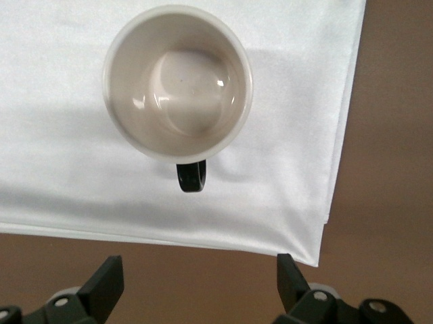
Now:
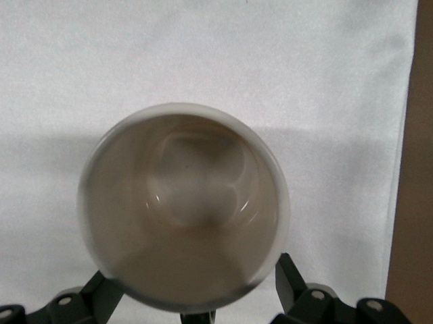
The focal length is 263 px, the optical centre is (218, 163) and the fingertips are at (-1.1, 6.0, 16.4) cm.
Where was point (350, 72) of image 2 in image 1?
out of view
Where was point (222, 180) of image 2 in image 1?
[210, 92]
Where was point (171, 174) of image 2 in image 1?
[168, 86]
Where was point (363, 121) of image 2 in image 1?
[325, 39]
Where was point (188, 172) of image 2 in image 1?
[182, 85]
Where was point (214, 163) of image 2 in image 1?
[204, 77]
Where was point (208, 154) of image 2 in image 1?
[199, 70]
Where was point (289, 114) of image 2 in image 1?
[266, 35]
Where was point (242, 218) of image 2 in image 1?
[225, 122]
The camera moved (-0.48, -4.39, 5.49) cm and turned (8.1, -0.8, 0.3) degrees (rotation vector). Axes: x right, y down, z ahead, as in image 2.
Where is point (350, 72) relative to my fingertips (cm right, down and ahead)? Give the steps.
In image 1: out of view, so can't triangulate
Depth ~ 17.2 cm
Right of the camera = (x - centre x) * depth / focal length = (350 - 218) * 17.2 / 263 = 8.6 cm
Down from the camera = (y - centre y) * depth / focal length = (72 - 163) * 17.2 / 263 = -6.0 cm
Offset = (right, down, depth) - fingertips = (8.6, -6.0, 17.2) - (-1.1, 6.0, 16.4) = (9.7, -12.0, 0.8) cm
Between the fingers? no
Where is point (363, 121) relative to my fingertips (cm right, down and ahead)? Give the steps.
In image 1: (325, 39)
Lens distortion: small
Corrected for the turn = (325, 39) rotated by (-8.1, 0.8, -0.3) degrees = (323, 81)
Shift in x = 323 - 363 = -40 px
Pixels from centre = 323 - 218 = 105 px
Depth = (focal length * move right - pixels from centre * move ahead) / shift = (263 * (-0.48) - 105 * 5.49) / (-40) = (-126.24 - 576.45) / (-40) = -702.69 / (-40) = 17.6 cm
Right of the camera = (x - centre x) * depth / focal length = (363 - 218) * 17.6 / 263 = 9.7 cm
Down from the camera = (y - centre y) * depth / focal length = (121 - 163) * 17.6 / 263 = -2.8 cm
Offset = (right, down, depth) - fingertips = (9.7, -2.8, 17.6) - (-1.1, 6.0, 16.4) = (10.8, -8.8, 1.2) cm
Between the fingers? no
